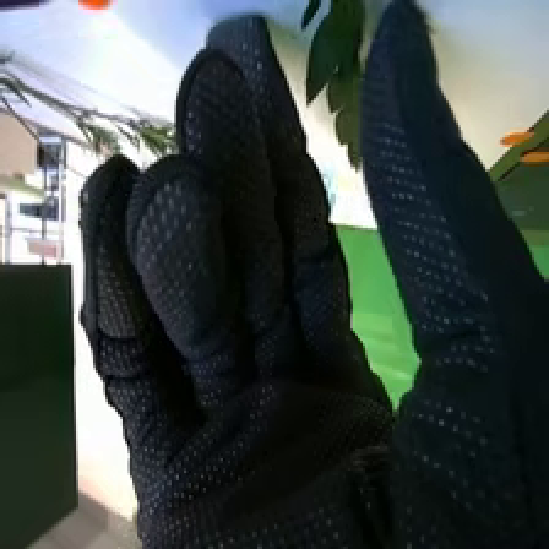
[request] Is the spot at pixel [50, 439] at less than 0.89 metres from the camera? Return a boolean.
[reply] True
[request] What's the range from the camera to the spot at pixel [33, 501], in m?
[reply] 0.600 metres
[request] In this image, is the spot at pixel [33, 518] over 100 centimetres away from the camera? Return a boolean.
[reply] False
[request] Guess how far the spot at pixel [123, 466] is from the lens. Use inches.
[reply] 105.1 inches
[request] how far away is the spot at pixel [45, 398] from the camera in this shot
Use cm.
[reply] 61.9 centimetres
